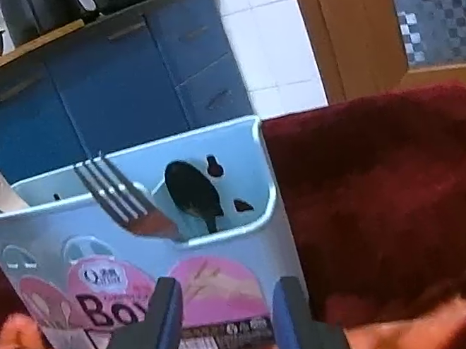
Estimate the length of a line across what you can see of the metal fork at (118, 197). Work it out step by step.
True size ≈ 4.9 cm
Opposite edges: (82, 161), (159, 237)
Size in the image = sqrt((159 - 82)^2 + (237 - 161)^2) = 108 px
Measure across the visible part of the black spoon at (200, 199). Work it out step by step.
True size ≈ 4.3 cm
Opposite edges: (165, 169), (220, 216)
Size in the image = sqrt((220 - 165)^2 + (216 - 169)^2) = 72 px
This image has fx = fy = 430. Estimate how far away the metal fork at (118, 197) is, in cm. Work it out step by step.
Depth = focal length * true size / size in the image = 430 * 4.9 / 108 = 19.5 cm
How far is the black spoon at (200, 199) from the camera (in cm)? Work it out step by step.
Depth = focal length * true size / size in the image = 430 * 4.3 / 72 = 25.7 cm
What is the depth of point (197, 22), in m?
1.340
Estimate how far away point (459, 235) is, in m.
0.238
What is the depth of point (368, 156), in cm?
35.5
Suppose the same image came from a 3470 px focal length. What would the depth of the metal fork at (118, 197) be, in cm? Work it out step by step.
Depth = focal length * true size / size in the image = 3470 * 4.9 / 108 = 157.4 cm
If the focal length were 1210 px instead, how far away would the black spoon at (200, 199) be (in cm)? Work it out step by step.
Depth = focal length * true size / size in the image = 1210 * 4.3 / 72 = 72.3 cm
